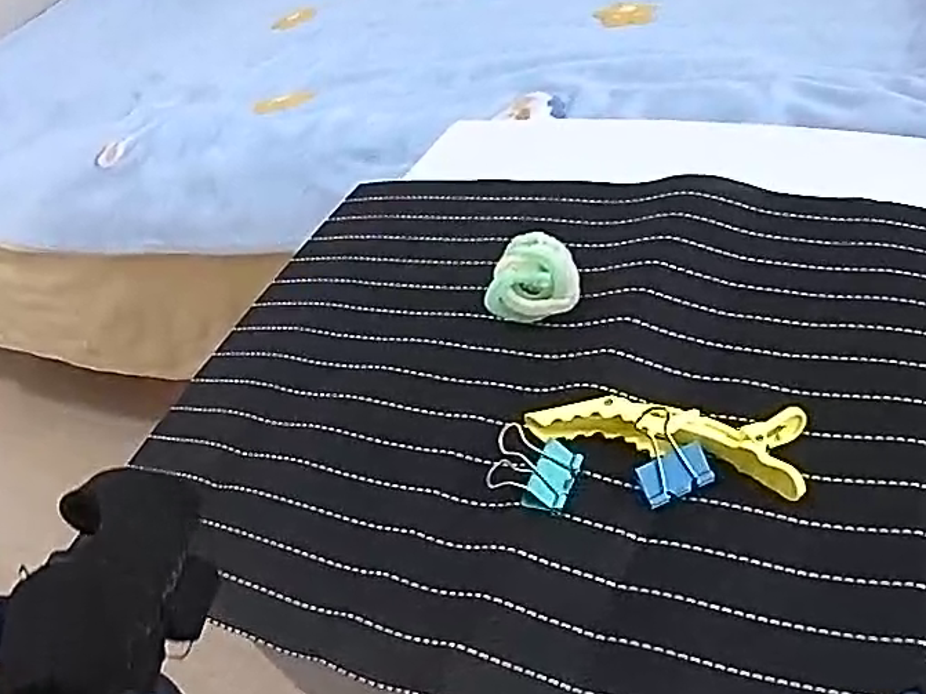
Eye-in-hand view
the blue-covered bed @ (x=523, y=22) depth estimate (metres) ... 0.85
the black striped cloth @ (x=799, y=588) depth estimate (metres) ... 0.26
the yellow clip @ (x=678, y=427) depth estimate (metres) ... 0.30
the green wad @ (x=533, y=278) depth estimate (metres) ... 0.37
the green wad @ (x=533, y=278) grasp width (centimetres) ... 4
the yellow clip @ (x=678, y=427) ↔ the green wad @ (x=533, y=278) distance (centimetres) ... 11
